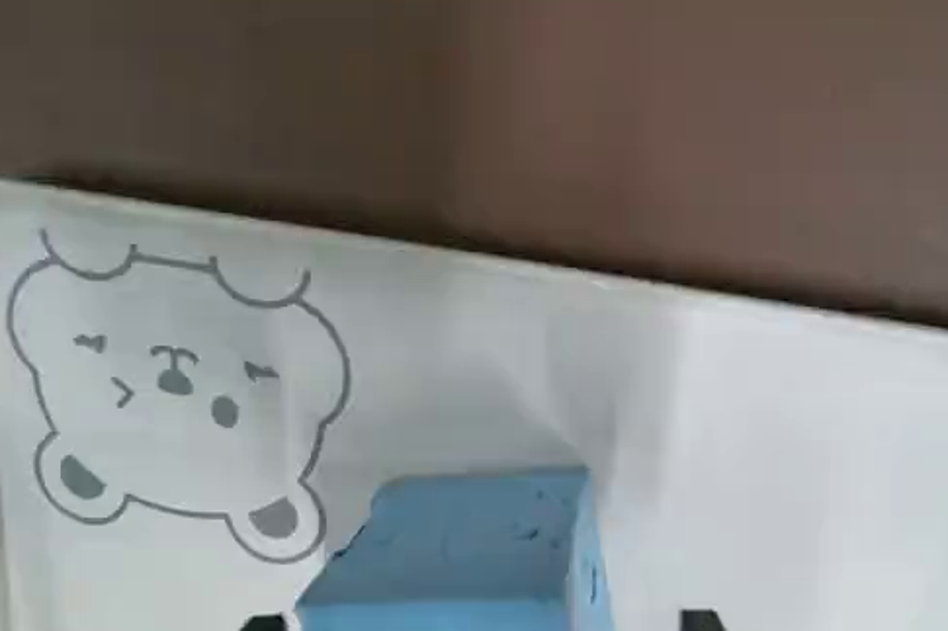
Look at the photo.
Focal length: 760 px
Question: gripper pushed 2 cm where it points... still short of the point @ x=825, y=462?
Answer: Yep.

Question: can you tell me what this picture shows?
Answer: A blue block-like object with dark marks sits at the bottom of the view, over a white surface with an upside-down cartoon bear drawing, with a plain brown area above.

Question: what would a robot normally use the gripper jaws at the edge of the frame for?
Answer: They're used to grasp and hold objects.

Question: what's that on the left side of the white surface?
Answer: It's a grey line drawing of a cartoon bear's face, shown upside down.

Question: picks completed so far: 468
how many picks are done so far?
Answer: 468 picks

Question: Determine the vertical component, in the gripper camera image, of the blue foam block @ x=462, y=628's offset from the gripper's pointing line.
Answer: Estimate: 0.5 cm up.

